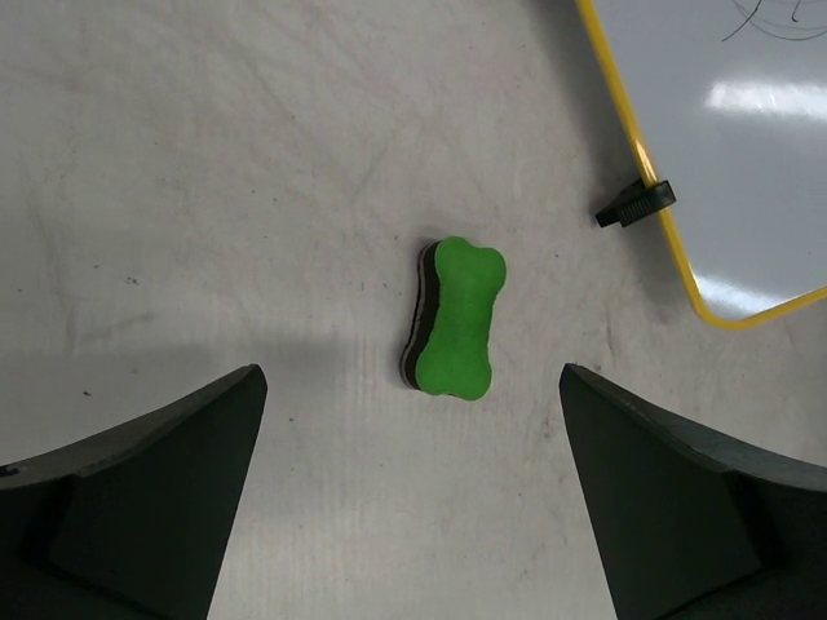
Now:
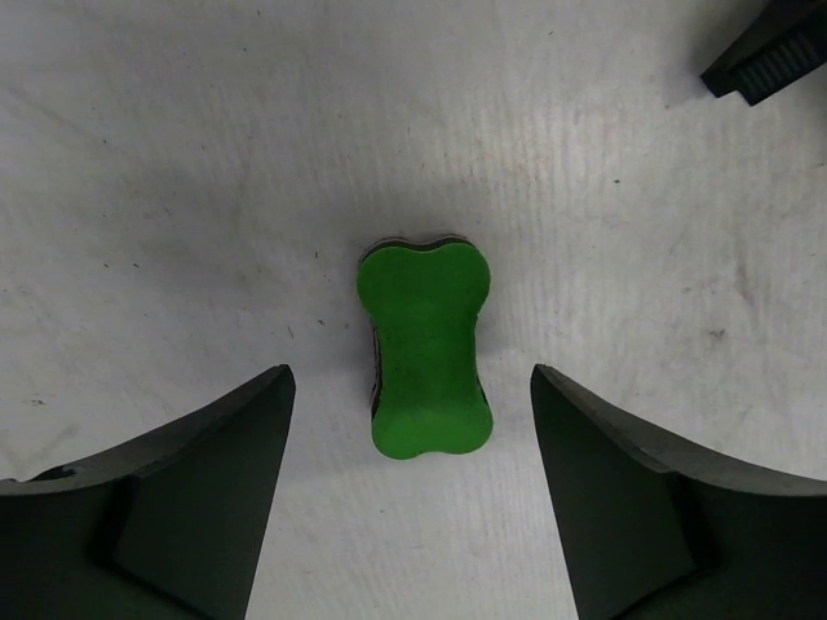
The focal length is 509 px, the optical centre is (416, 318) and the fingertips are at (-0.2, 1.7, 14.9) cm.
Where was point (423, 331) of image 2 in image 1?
[465, 296]
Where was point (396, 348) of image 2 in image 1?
[448, 302]
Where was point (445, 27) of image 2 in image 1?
[491, 145]
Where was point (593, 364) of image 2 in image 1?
[535, 370]
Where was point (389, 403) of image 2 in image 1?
[435, 343]
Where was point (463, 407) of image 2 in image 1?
[477, 361]
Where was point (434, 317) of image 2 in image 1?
[473, 289]
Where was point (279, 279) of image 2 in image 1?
[367, 245]
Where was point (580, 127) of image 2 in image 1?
[543, 220]
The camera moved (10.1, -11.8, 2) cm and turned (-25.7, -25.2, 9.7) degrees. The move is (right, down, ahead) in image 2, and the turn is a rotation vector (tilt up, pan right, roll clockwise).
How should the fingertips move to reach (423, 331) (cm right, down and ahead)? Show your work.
In image 1: (465, 296)
Lens distortion: small
With the camera's turn undone = (465, 296) rotated by (25.7, 25.2, -9.7) degrees = (720, -20)
Disparity in y = -20 - 331 = -351 px
Pixels from centre = -20 - 318 = -338 px
Depth = (focal length · move down - pixels from centre · move ahead) / disparity = (509 · (-11.8) - (-338) · 2) / (-351) = (-6006.2 - (-676)) / (-351) = -5330.2 / (-351) = 15.2 cm
Right of the camera = (x - centre x) · depth / focal length = (423 - 416) · 15.2 / 509 = 0.2 cm
Down from the camera = (y - centre y) · depth / focal length = (331 - 318) · 15.2 / 509 = 0.4 cm
Offset = (right, down, depth) - fingertips = (0.2, 0.4, 15.2) - (-0.2, 1.7, 14.9) = (0.4, -1.3, 0.3) cm
Would the fingertips close on that exact spot? maybe
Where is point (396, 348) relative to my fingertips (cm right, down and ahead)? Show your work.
In image 1: (448, 302)
Lens distortion: small
With the camera's turn undone = (448, 302) rotated by (25.7, 25.2, -9.7) degrees = (694, -3)
Disparity in y = -3 - 348 = -351 px
Pixels from centre = -3 - 318 = -321 px
Depth = (focal length · move down - pixels from centre · move ahead) / disparity = (509 · (-11.8) - (-321) · 2) / (-351) = (-6006.2 - (-642)) / (-351) = -5364.2 / (-351) = 15.3 cm
Right of the camera = (x - centre x) · depth / focal length = (396 - 416) · 15.3 / 509 = -0.6 cm
Down from the camera = (y - centre y) · depth / focal length = (348 - 318) · 15.3 / 509 = 0.9 cm
Offset = (right, down, depth) - fingertips = (-0.6, 0.9, 15.3) - (-0.2, 1.7, 14.9) = (-0.4, -0.8, 0.4) cm
Would the fingertips close on that exact spot? maybe
